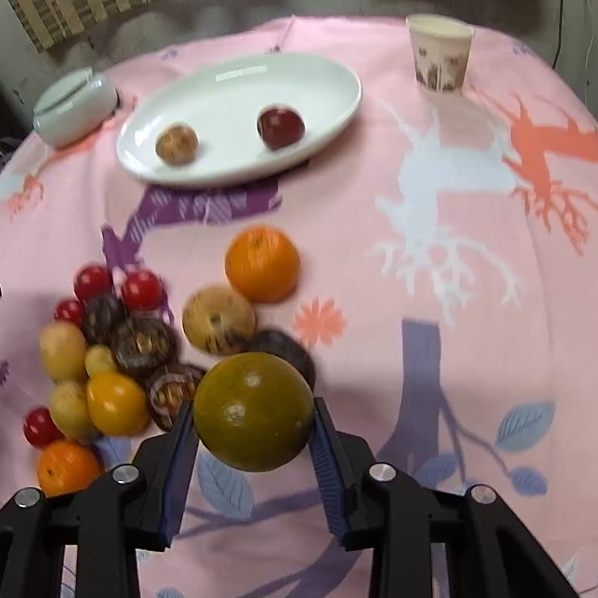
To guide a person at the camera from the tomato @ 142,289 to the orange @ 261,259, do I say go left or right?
right
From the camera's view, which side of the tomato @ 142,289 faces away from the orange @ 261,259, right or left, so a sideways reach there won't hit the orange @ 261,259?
left
